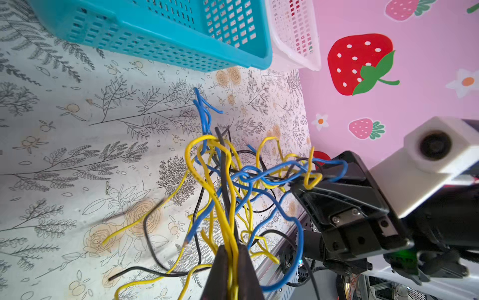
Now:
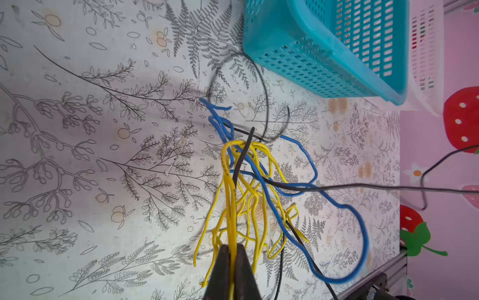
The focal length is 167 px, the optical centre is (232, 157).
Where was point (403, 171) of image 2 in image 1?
[311, 122]
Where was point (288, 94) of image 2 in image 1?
[155, 76]
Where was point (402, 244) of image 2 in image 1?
hidden
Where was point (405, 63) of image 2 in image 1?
[263, 24]
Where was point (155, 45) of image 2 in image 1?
out of view
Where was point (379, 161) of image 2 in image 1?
[286, 120]
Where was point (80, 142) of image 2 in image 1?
out of view
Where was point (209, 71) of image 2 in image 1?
out of view
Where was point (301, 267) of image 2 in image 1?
hidden
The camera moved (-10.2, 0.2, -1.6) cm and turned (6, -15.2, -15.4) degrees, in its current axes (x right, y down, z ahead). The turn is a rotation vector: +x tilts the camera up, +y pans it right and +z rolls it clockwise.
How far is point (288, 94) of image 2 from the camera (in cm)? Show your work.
In image 1: (155, 76)
Lens distortion: small, but non-square pixels can throw off triangulation
Estimated depth ≈ 26.6 cm
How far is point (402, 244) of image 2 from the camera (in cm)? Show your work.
In image 1: hidden, so can't triangulate
Estimated depth ≈ 57.3 cm
